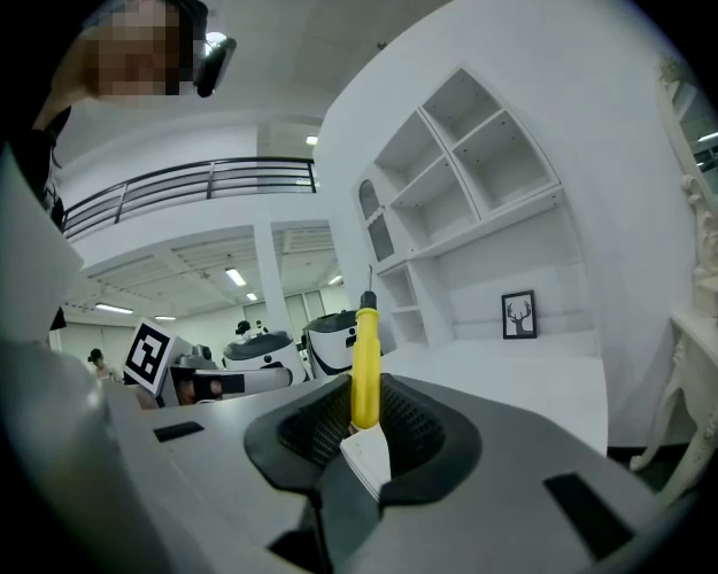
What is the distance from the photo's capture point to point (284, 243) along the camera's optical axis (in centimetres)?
297.3

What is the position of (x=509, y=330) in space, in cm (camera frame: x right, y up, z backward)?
(69.5, -19.9, -63.9)

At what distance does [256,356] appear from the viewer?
1.026 meters

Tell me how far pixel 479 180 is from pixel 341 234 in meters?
1.713

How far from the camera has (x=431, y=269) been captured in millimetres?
960

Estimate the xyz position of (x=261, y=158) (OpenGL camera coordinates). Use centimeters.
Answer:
(-162.8, 211.2, -231.6)

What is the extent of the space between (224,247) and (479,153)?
135.47 inches

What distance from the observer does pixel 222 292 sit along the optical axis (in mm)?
3938

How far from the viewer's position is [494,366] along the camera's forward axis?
0.512m

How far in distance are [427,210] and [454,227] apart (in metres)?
0.221

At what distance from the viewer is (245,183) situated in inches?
85.48

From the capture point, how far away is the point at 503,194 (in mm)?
598

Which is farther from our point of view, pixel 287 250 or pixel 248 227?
pixel 287 250

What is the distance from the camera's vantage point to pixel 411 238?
37.42 inches

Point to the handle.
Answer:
[365,361]

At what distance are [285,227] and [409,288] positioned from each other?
1.961 metres

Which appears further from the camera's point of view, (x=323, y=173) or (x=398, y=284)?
(x=323, y=173)

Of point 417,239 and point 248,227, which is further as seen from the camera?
point 248,227
